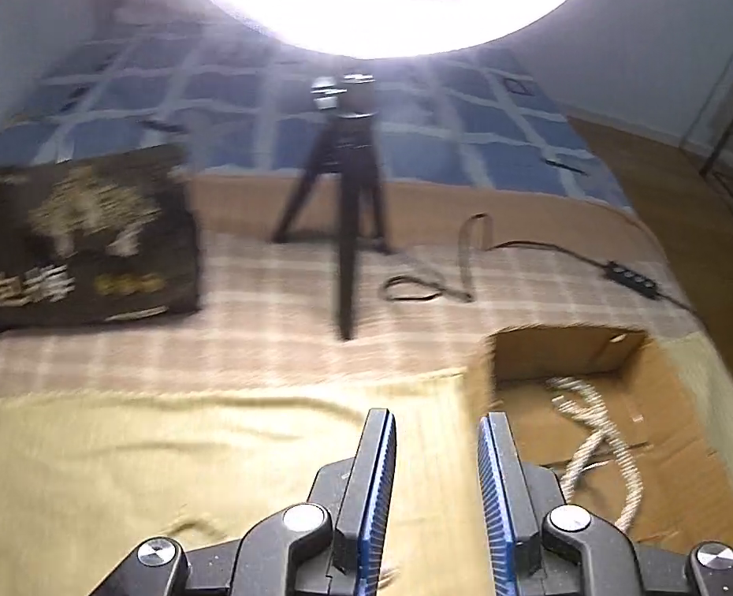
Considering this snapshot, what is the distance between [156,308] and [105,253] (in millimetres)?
63

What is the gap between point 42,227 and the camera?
0.28 metres

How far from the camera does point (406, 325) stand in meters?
0.41

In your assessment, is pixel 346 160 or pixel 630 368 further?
pixel 630 368

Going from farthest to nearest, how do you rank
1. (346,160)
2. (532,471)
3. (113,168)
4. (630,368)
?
(630,368)
(346,160)
(113,168)
(532,471)

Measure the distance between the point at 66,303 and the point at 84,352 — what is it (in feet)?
0.13

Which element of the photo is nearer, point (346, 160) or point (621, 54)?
point (346, 160)

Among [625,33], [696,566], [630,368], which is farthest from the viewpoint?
[625,33]

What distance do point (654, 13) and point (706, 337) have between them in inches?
60.95

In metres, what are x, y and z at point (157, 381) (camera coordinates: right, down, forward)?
(-0.155, 0.060, 0.331)

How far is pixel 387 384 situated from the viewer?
0.36 metres

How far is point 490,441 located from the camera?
0.340 ft

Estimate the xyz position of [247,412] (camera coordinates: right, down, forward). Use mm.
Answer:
(-84, 78, 325)

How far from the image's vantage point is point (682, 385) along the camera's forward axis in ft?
1.05

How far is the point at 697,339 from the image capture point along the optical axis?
0.44m

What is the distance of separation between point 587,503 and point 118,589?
335 mm

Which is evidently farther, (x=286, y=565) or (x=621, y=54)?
(x=621, y=54)

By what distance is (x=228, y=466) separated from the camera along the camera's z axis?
0.30 metres

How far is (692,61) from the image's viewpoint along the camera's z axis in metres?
1.46

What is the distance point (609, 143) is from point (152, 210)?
1738 mm

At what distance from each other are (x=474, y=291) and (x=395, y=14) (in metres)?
0.27

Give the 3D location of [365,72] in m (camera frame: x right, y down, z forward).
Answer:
(-0.004, -0.149, 0.299)

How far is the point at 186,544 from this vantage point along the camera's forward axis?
259mm
